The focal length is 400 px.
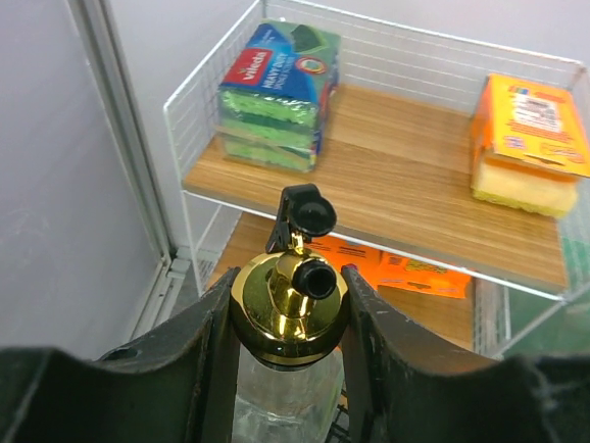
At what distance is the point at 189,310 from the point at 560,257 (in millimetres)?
290

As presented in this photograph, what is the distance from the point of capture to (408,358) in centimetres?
6.6

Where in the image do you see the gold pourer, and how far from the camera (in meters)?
[290, 284], 0.107 meters

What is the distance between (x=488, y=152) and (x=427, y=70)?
13.3cm

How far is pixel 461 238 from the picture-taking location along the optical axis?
0.29 m

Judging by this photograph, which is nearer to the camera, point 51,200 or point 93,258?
point 51,200

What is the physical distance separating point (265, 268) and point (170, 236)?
681 millimetres

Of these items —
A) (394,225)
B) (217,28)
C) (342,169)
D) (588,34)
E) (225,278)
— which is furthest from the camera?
(217,28)

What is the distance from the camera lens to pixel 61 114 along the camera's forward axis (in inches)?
17.45

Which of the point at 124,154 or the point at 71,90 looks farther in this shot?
the point at 124,154

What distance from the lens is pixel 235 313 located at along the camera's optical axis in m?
0.11

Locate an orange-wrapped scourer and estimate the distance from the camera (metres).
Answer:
(532, 133), 0.301 metres

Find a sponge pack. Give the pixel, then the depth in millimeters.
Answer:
[277, 82], 290 millimeters

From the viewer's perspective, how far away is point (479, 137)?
33.7 cm

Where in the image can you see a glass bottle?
(289, 412)

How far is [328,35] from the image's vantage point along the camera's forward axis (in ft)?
1.13

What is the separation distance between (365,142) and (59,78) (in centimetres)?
33.5

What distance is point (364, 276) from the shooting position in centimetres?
41.0

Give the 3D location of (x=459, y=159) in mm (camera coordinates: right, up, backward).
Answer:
(145, 54, -351)

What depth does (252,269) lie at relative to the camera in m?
0.12

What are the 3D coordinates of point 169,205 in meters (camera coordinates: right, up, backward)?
(-0.216, 0.027, -0.692)
